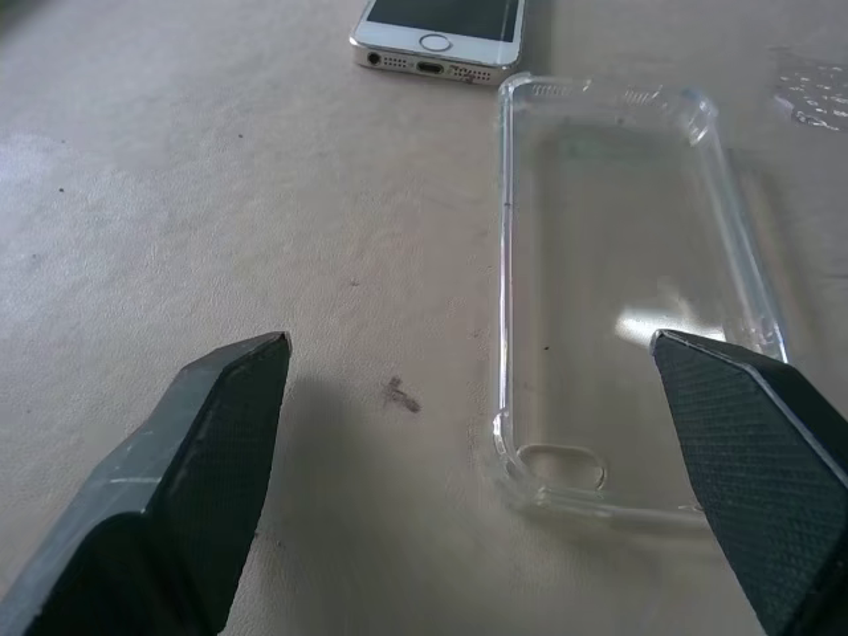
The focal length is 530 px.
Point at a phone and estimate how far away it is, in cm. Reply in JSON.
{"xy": [440, 29], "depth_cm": 16.8}
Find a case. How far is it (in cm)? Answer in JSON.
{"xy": [622, 278], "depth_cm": 12.6}
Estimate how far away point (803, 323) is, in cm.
12.1
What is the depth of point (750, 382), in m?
0.072
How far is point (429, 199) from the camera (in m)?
0.137
